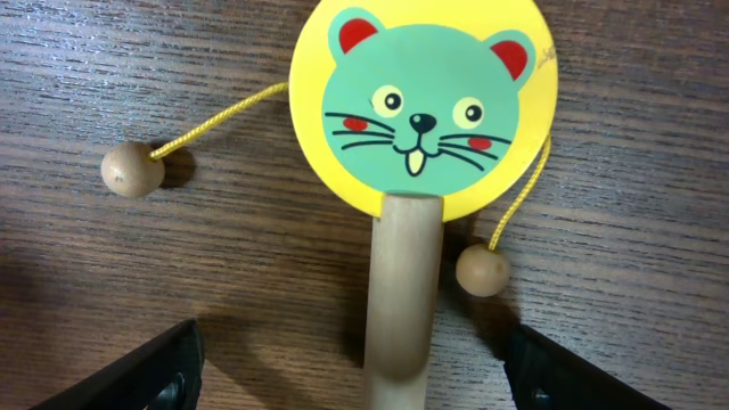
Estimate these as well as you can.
offset fingertips→the cat-face rattle drum, gripper frame, all three axes
Shift 12 millimetres right, 64 millimetres up and 1 millimetre forward.
